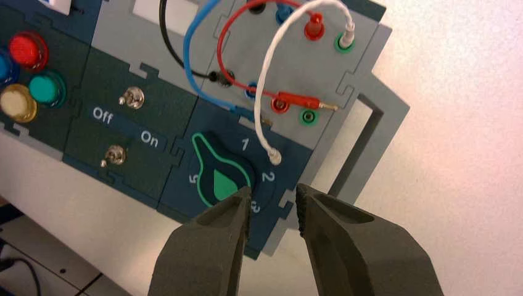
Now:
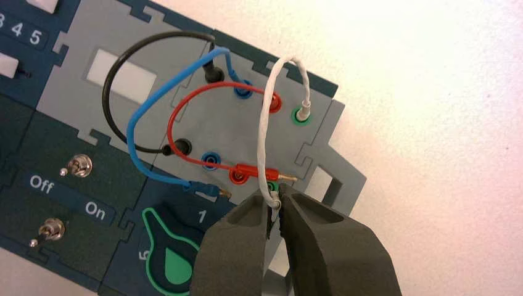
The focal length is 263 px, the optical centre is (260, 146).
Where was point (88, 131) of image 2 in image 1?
[138, 65]
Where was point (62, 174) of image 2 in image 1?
[121, 103]
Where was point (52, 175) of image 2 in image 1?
[110, 107]
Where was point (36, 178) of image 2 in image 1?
[97, 110]
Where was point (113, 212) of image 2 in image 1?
[165, 140]
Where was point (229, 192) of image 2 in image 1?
[270, 121]
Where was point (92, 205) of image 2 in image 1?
[146, 134]
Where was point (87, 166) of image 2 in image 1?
[140, 98]
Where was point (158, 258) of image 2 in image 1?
[207, 179]
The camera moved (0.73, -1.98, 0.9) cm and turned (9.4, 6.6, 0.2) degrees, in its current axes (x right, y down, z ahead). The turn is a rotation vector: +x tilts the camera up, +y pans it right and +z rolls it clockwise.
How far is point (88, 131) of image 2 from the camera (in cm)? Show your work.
Same point in image 1: (138, 65)
Lens distortion: small
Without the rotation = (138, 65) rotated by (-9.4, -6.6, -0.2) degrees = (104, 107)
Parallax in y = 107 - 131 = -24 px
Pixels from centre = 107 - 146 = -39 px
Depth = (focal length * move down - pixels from centre * move ahead) / parallax = (263 * (-1.98) - (-39) * 0.9) / (-24) = (-520.74 - (-35.1)) / (-24) = -485.64 / (-24) = 20.2 cm
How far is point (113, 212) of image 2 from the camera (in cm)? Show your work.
Same point in image 1: (165, 140)
Lens distortion: small
Without the rotation = (165, 140) rotated by (-9.4, -6.6, -0.2) degrees = (128, 185)
Parallax in y = 185 - 212 = -27 px
Pixels from centre = 185 - 146 = 39 px
Depth = (focal length * move down - pixels from centre * move ahead) / parallax = (263 * (-1.98) - 39 * 0.9) / (-27) = (-520.74 - 35.1) / (-27) = -555.84 / (-27) = 20.6 cm
